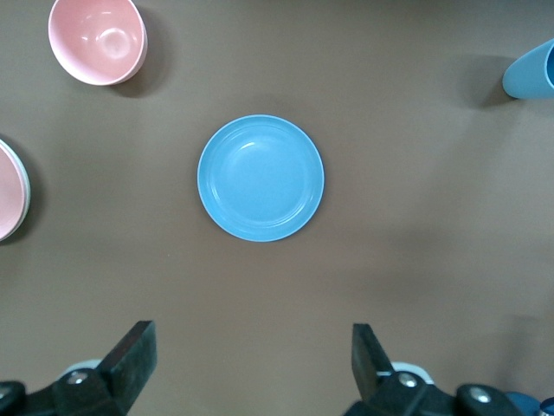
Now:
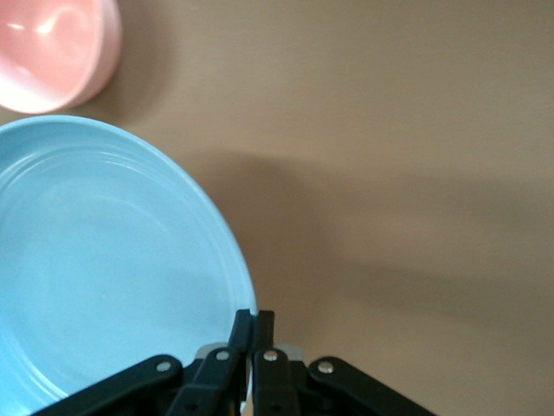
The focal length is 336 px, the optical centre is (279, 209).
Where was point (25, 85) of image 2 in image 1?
[89, 71]
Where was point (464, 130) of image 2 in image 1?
[326, 94]
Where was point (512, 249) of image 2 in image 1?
[356, 154]
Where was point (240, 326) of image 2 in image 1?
on the gripper
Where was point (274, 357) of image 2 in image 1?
on the gripper
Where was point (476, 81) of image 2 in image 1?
[329, 70]
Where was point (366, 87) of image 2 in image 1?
[278, 73]
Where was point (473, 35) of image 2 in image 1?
[325, 48]
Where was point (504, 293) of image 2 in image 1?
[355, 178]
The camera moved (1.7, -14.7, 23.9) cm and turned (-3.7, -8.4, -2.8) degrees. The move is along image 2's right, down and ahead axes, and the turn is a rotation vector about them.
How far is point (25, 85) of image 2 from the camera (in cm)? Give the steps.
In image 1: (89, 71)
Lens distortion: small
Without the rotation = (89, 71) rotated by (3.7, 8.4, 2.8) degrees = (152, 48)
Shift in x = 152 - 25 = 127 px
Pixels from centre = 152 - 279 = -127 px
Depth = (focal length * move right - pixels from centre * move ahead) / shift = (336 * 1.7 - (-127) * 23.9) / 127 = (571.2 - (-3035.3)) / 127 = 3606.5 / 127 = 28.4 cm
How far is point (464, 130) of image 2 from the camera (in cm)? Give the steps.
In image 1: (326, 94)
Lens distortion: small
Without the rotation = (326, 94) rotated by (3.7, 8.4, 2.8) degrees = (386, 69)
Shift in x = 386 - 464 = -78 px
Pixels from centre = 386 - 279 = 107 px
Depth = (focal length * move right - pixels from centre * move ahead) / shift = (336 * 1.7 - 107 * 23.9) / (-78) = (571.2 - 2557.3) / (-78) = -1986.1 / (-78) = 25.5 cm
